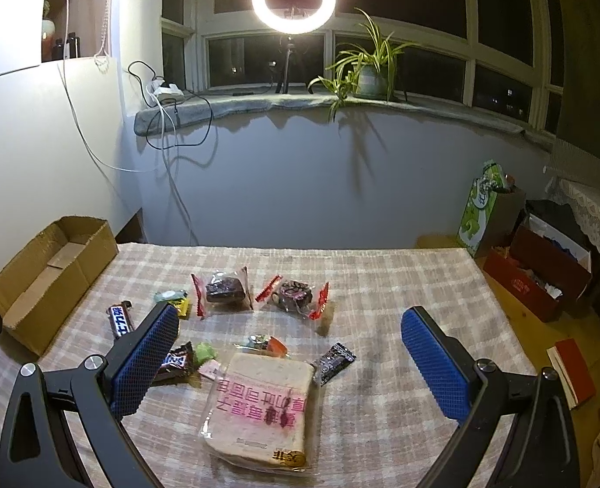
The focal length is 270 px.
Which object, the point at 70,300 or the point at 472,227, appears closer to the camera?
the point at 70,300

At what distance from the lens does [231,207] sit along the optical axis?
0.819 meters

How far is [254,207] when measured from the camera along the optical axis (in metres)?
0.819

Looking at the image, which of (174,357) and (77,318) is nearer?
(174,357)

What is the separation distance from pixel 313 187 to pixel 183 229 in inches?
18.09

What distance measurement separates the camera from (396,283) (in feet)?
1.182

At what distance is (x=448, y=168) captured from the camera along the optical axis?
748 millimetres

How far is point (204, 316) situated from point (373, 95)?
0.678 m

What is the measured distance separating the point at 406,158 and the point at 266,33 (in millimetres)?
1032

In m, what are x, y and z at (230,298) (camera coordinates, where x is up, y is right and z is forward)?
(-0.066, -0.083, 0.311)

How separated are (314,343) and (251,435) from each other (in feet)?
0.450

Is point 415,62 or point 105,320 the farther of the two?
point 415,62

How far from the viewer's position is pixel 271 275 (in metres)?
0.375

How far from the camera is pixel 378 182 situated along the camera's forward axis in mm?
780

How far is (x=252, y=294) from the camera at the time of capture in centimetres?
34.6

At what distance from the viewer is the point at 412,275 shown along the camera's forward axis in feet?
1.223

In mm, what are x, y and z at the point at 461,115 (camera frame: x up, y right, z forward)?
(388, 509, 658)
